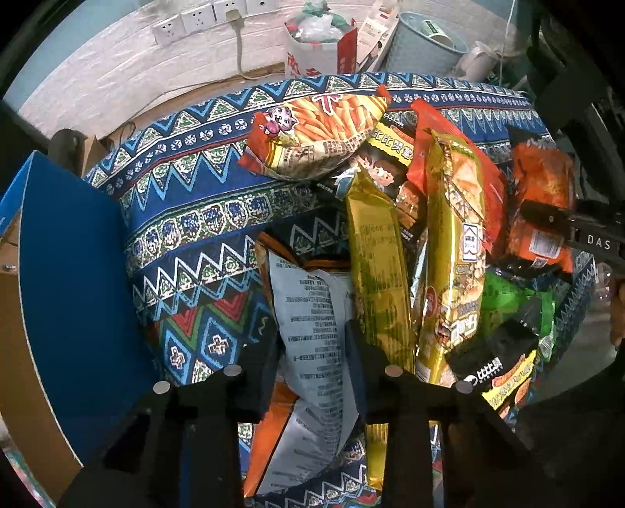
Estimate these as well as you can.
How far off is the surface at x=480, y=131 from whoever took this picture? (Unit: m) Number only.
0.215

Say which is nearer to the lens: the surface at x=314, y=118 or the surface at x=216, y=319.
surface at x=314, y=118

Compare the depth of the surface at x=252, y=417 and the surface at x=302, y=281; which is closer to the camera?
surface at x=252, y=417

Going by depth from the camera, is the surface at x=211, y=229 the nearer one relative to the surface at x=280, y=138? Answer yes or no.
No.

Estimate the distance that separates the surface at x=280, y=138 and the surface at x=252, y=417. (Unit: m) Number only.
0.127

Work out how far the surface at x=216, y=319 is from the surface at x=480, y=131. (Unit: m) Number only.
0.354

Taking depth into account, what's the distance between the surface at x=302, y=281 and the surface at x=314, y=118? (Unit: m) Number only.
0.092

